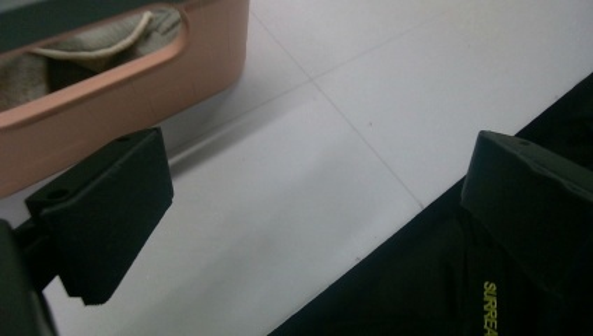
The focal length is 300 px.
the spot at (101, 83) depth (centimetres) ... 12.1
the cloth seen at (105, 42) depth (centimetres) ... 13.1
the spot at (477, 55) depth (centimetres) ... 23.2
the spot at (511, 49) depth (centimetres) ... 24.0
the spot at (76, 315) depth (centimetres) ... 13.1
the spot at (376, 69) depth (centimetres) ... 21.4
